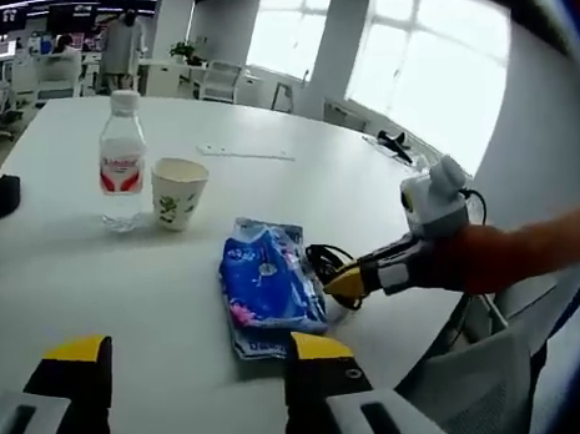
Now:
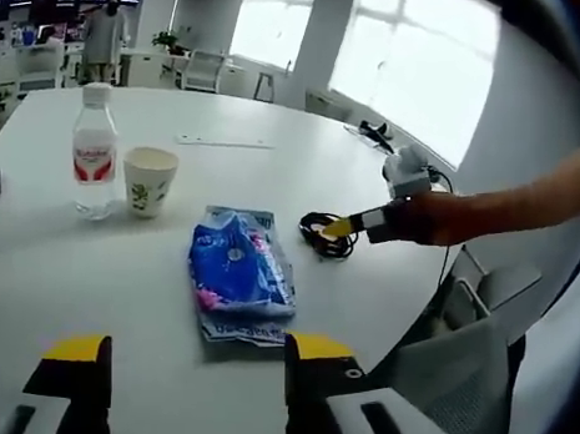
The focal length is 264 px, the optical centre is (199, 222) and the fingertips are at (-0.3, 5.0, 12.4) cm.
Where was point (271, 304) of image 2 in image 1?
[305, 321]
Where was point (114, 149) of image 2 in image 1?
[142, 159]
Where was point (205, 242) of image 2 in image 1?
[235, 256]
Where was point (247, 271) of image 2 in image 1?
[280, 286]
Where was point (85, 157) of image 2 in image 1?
[112, 167]
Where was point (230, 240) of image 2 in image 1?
[261, 254]
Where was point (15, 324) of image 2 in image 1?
[35, 337]
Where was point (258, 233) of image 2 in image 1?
[288, 248]
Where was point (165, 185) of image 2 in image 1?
[194, 197]
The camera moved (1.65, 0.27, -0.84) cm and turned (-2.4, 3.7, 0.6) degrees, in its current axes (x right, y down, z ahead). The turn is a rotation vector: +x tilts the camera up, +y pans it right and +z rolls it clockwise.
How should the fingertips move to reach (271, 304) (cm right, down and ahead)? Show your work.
In image 1: (305, 321)
Lens distortion: too large to triangulate
Depth by eye ~ 24.7 cm
Right of the camera ~ 7.2 cm
Down from the camera ~ 8.2 cm
From the fingertips = (right, down, depth) - fingertips = (7.2, 8.2, 24.7) - (-0.3, 5.0, 12.4) = (7.5, 3.2, 12.3) cm
Between the fingers? no
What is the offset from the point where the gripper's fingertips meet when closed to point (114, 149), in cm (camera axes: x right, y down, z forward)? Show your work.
In image 1: (142, 159)
Lens distortion: small
Corrected for the turn = (142, 159) rotated by (2.4, -3.7, -0.6) degrees = (122, 147)
Disparity in x = 122 - 114 = 8 px, too small to triangulate
Depth by eye ~ 28.8 cm
Right of the camera ~ -9.9 cm
Down from the camera ~ -8.6 cm
From the fingertips = (right, down, depth) - fingertips = (-9.9, -8.6, 28.8) - (-0.3, 5.0, 12.4) = (-9.6, -13.6, 16.4) cm
Between the fingers? no
